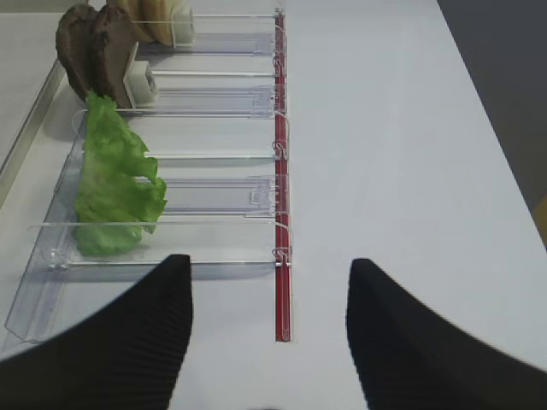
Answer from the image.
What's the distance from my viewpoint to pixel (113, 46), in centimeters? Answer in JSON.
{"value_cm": 35.2}
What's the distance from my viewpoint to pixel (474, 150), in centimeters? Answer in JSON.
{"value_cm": 39.0}
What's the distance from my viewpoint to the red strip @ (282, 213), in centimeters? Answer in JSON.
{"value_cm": 33.9}
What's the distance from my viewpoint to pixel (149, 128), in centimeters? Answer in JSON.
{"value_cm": 40.2}
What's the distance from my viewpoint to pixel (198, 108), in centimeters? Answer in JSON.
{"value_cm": 42.1}
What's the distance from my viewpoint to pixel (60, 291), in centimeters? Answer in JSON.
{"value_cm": 30.7}
